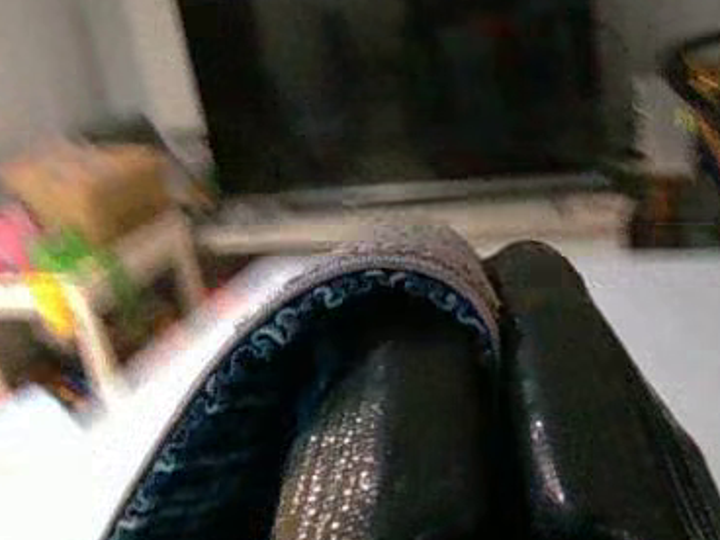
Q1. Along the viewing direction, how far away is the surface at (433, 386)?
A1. 65 millimeters or so.

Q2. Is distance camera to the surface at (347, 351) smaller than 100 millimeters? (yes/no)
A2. Yes

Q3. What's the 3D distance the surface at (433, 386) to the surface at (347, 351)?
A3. About 11 millimeters, straight-line.

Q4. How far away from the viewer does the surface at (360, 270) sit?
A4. Somewhere near 72 millimeters.

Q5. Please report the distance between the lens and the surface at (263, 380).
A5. 76 millimeters from the camera.

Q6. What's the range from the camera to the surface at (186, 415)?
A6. Looks like 81 millimeters.

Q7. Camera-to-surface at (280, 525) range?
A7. 63 millimeters, roughly.

